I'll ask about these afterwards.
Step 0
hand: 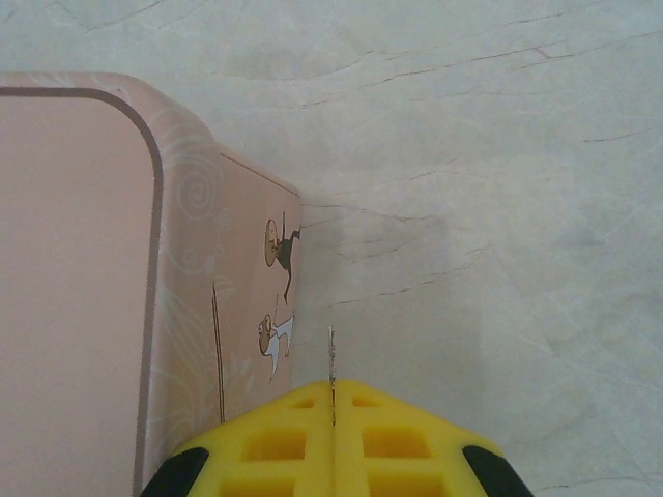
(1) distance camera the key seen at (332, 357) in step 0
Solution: 141 millimetres
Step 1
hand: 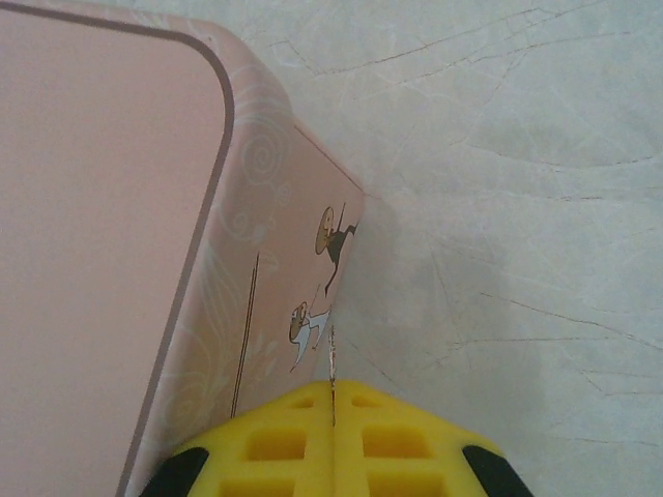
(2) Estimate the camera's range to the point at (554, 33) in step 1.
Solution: 124 millimetres
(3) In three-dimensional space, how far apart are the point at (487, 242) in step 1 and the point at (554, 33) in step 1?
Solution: 68 millimetres
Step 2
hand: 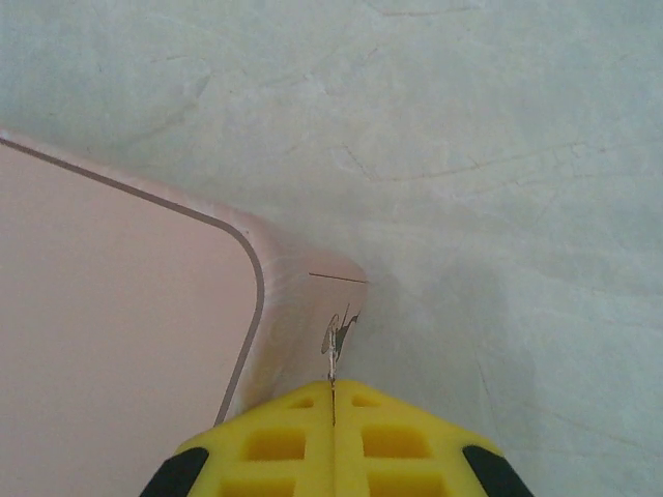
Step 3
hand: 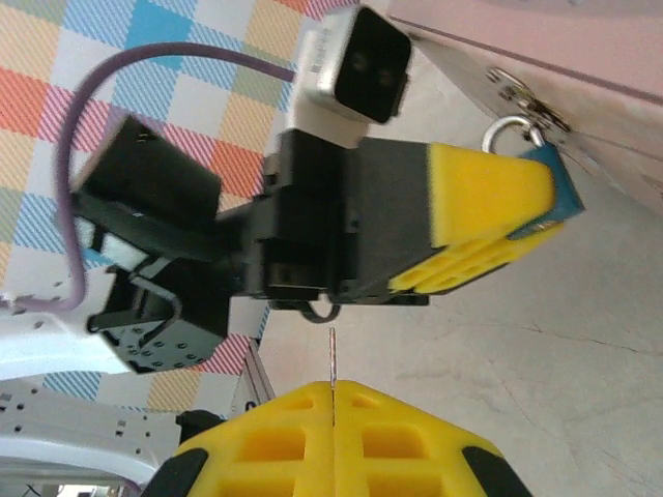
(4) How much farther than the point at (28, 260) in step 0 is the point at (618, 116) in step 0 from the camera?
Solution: 57 millimetres
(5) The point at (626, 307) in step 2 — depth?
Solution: 129 millimetres
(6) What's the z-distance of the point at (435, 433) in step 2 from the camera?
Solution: 67 millimetres
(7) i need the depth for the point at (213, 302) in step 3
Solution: 254 millimetres
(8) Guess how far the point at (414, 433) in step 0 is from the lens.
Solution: 70 millimetres
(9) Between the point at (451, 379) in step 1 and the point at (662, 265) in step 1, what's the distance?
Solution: 67 millimetres
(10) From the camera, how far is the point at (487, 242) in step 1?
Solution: 127 millimetres
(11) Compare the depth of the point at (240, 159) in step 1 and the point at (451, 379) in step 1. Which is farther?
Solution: the point at (451, 379) in step 1
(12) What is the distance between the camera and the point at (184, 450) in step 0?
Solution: 64 millimetres
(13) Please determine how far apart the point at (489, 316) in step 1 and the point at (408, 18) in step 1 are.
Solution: 103 millimetres
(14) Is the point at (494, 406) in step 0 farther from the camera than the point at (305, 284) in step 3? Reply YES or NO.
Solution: NO
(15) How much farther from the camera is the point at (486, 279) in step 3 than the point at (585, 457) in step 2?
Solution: 146 millimetres
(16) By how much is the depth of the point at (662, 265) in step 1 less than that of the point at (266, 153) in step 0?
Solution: 32 millimetres
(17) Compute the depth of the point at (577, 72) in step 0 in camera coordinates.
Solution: 127 millimetres
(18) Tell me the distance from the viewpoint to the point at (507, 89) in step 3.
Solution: 131 millimetres
